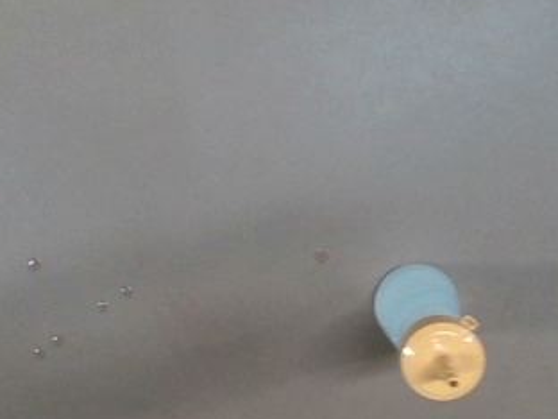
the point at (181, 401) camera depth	63.0 cm
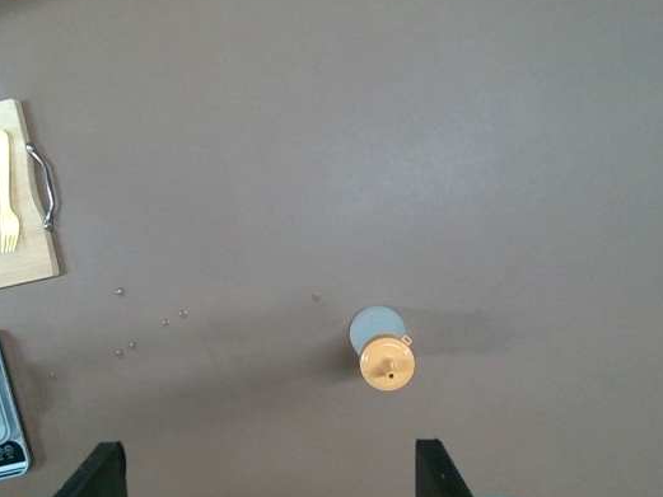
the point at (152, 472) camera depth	65.1 cm
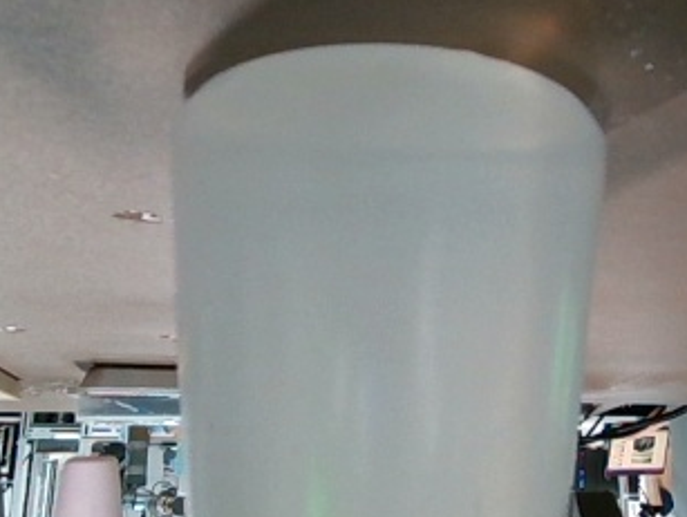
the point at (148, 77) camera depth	12.9 cm
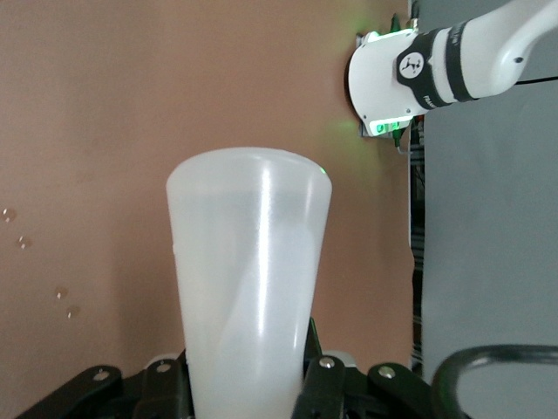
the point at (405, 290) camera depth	79.8 cm
